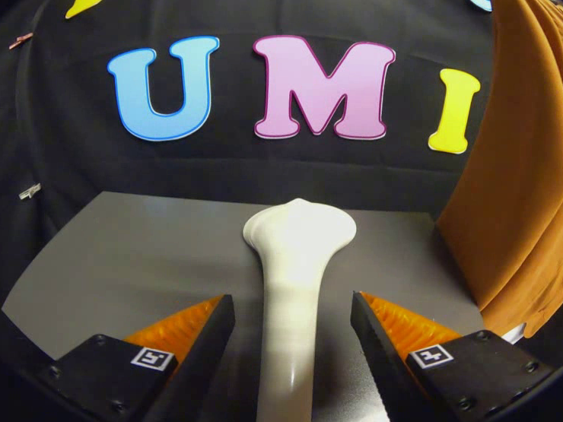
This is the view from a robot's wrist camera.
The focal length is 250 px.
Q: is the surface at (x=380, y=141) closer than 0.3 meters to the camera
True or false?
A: false
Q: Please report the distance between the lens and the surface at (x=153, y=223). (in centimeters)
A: 30.7 centimeters
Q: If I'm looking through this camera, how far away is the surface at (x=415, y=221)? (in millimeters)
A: 302 millimeters
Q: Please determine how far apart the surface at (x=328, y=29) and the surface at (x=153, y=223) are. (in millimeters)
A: 611 millimeters
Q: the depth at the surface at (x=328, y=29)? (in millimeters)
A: 440 millimeters
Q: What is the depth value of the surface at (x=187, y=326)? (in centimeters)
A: 10.6 centimeters
